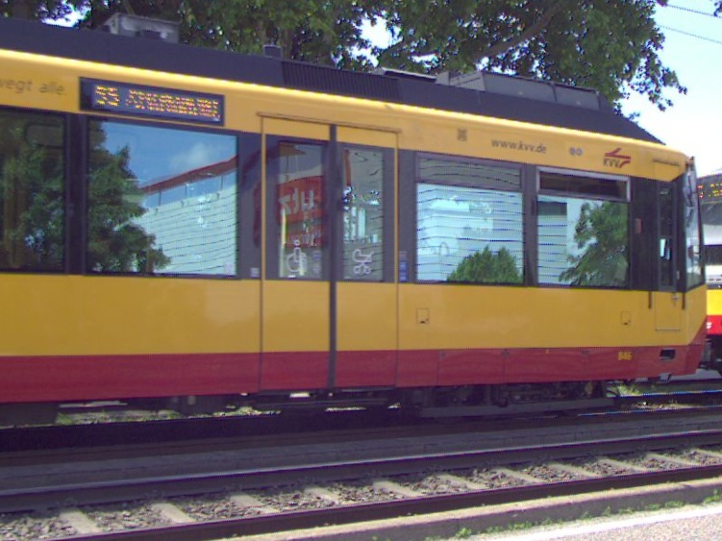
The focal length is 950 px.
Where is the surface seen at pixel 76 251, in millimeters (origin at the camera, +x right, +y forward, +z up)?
(-2486, 8196, 160)

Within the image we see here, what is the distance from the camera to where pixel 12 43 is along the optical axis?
798 centimetres

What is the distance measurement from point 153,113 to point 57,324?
1991 millimetres

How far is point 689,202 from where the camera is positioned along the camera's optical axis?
12.3 metres

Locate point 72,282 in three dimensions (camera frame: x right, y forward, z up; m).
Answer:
(-2.46, 8.01, -0.10)

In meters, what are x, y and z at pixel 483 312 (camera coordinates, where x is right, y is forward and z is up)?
(1.32, 10.32, -0.44)

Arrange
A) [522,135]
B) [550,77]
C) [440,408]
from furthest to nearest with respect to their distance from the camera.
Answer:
[440,408]
[550,77]
[522,135]

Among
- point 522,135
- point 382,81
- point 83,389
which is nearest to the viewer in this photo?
point 83,389

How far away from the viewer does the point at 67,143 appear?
10227 mm

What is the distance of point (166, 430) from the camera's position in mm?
10300

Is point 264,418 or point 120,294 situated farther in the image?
point 264,418

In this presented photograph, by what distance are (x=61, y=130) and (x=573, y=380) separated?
21.2 ft

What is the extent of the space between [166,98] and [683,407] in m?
8.12

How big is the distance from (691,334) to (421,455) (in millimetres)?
5051

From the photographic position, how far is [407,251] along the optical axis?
9824mm

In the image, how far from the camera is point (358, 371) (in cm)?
946

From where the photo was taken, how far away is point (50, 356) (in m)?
7.84

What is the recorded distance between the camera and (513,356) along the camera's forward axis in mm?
10569

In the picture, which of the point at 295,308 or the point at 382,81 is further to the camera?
the point at 382,81

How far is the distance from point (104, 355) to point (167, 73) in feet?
8.18

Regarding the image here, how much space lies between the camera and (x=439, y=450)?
28.7 feet

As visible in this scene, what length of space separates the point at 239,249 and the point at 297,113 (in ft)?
8.95

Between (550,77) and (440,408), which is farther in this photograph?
(440,408)
